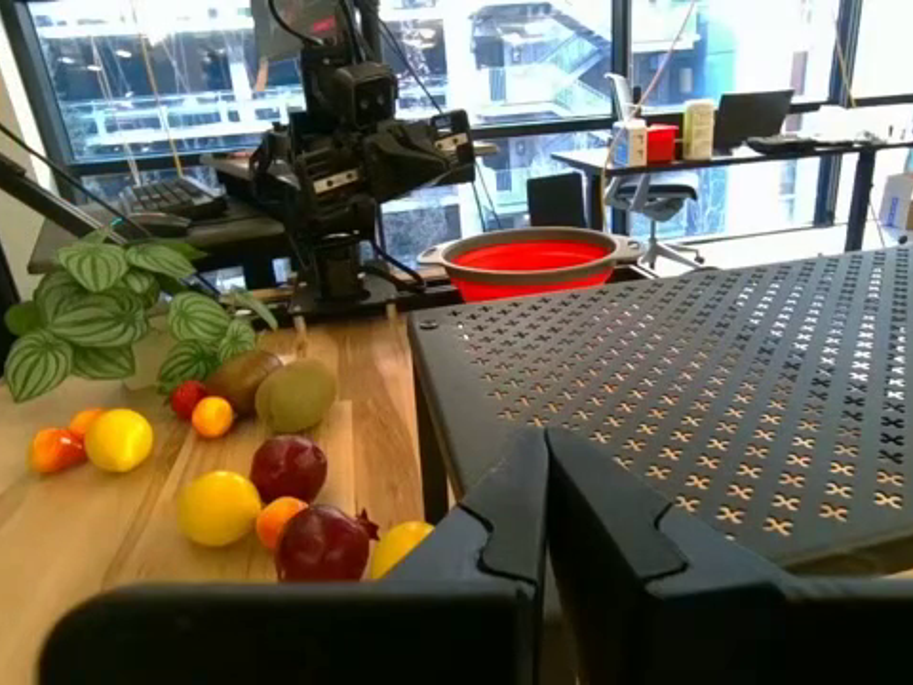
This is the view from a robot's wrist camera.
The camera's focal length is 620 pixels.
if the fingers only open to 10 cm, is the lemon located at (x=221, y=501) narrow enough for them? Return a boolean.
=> True
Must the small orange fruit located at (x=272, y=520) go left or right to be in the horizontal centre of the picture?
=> Right
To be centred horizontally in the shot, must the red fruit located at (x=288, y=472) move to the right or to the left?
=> Right
